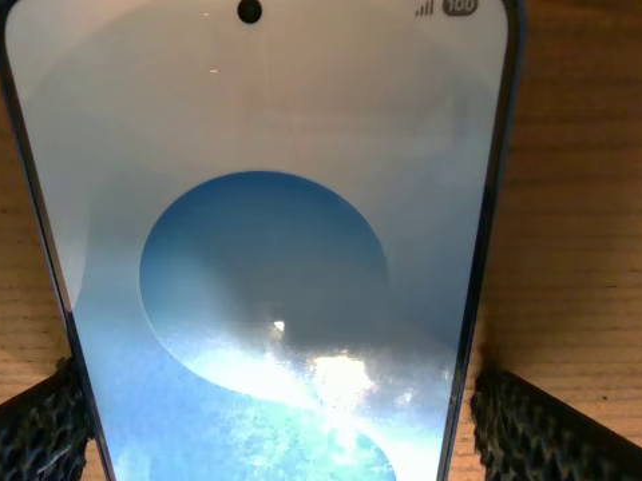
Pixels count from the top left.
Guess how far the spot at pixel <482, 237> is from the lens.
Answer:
roughly 76 mm
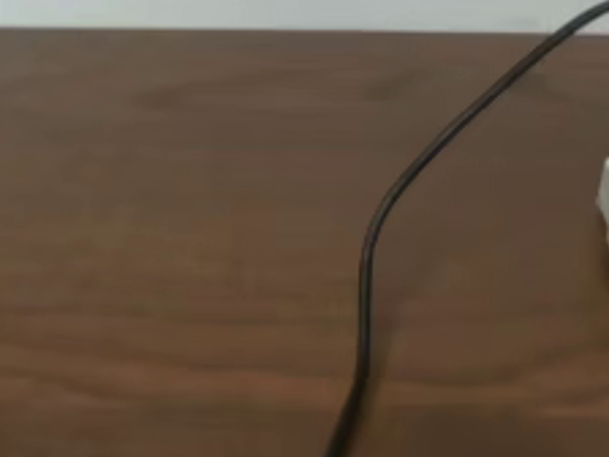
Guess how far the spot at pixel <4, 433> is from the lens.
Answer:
roughly 321 mm
